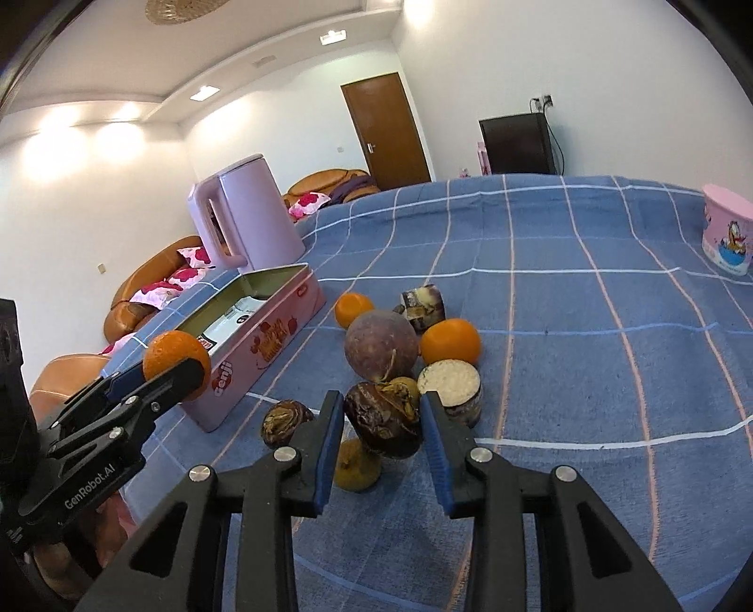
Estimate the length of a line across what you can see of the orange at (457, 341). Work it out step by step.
Physical size ≈ 3.8 cm
Edges: (420, 341), (481, 341)
Apparent size = 481 - 420 = 61 px
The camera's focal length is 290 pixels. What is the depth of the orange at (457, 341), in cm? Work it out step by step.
Depth = focal length × physical size / apparent size = 290 × 3.8 / 61 = 18.1 cm
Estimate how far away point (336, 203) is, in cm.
323.0
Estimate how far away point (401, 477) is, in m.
0.134
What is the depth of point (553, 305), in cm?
20.4
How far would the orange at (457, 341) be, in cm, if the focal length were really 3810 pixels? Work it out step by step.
Depth = focal length × physical size / apparent size = 3810 × 3.8 / 61 = 237.3 cm
